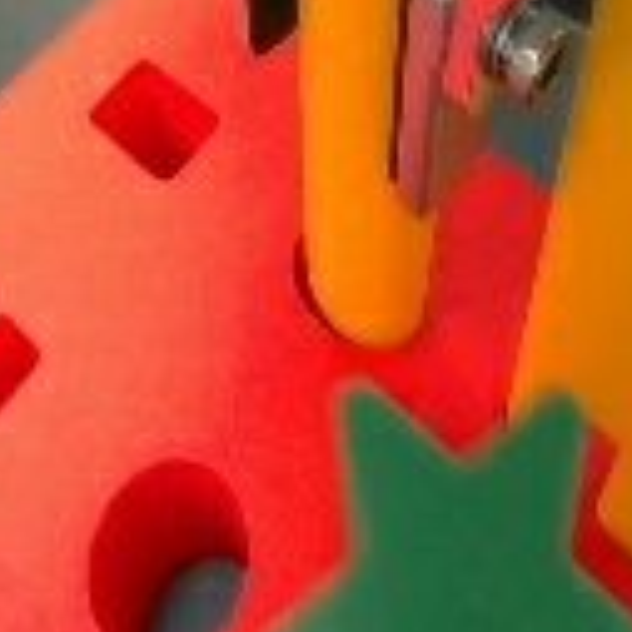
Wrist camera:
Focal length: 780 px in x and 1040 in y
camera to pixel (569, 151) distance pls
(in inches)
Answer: 4.8 inches or so.
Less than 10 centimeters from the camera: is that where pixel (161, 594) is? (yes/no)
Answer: no
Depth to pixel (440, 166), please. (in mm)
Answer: 137 millimeters from the camera.
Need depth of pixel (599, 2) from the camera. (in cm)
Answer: The depth is 10.6 centimeters.
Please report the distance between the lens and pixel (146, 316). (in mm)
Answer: It's 202 millimeters away.
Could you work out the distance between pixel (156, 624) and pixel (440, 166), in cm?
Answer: Estimated: 13.0 centimeters.
